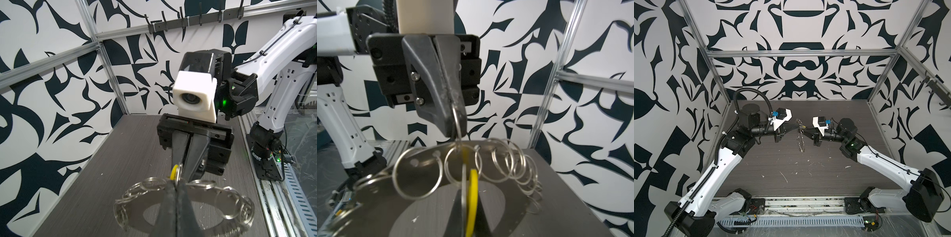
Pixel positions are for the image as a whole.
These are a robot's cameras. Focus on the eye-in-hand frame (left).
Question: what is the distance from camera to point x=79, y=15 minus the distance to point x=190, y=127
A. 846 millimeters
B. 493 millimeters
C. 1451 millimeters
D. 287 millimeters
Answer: B

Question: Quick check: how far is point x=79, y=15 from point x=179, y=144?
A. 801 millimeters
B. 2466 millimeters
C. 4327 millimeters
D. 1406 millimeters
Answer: A

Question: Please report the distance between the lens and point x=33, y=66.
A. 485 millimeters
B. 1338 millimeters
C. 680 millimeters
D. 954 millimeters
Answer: A

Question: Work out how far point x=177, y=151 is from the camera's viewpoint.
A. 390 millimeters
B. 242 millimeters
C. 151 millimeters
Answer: C

